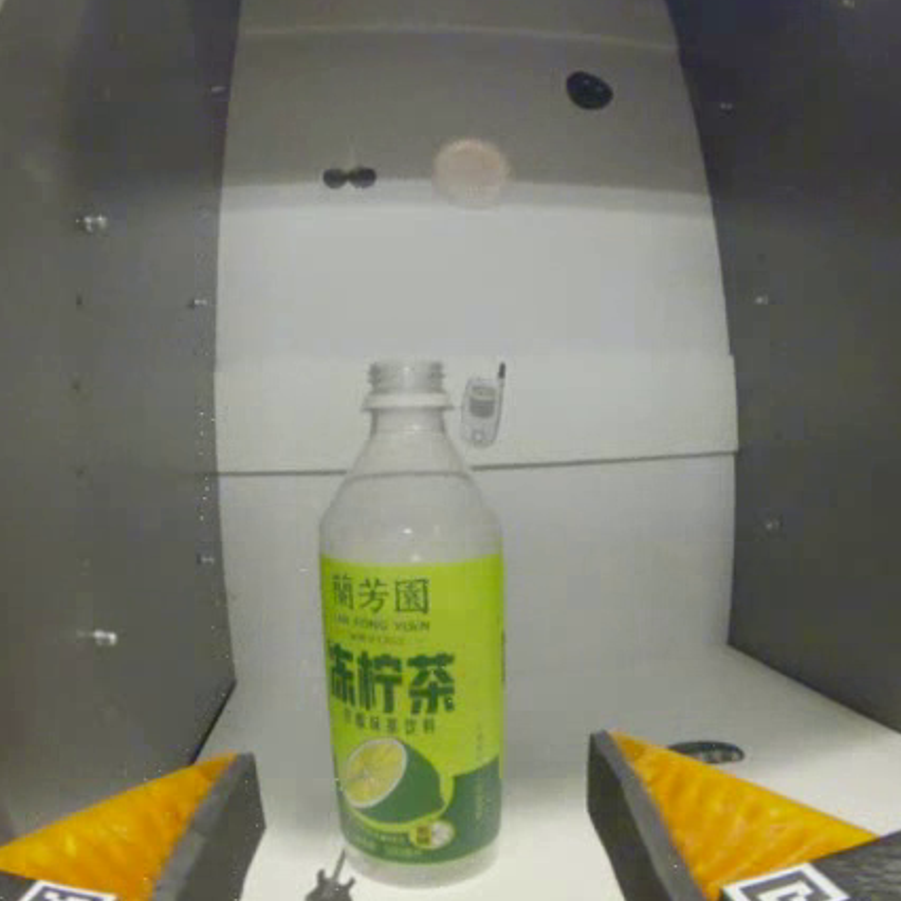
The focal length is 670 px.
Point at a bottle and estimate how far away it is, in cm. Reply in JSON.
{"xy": [411, 529], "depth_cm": 21.0}
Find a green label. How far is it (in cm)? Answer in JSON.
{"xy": [411, 614], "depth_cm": 20.3}
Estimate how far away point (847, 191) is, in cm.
30.6
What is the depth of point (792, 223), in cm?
36.8
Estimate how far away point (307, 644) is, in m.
0.44
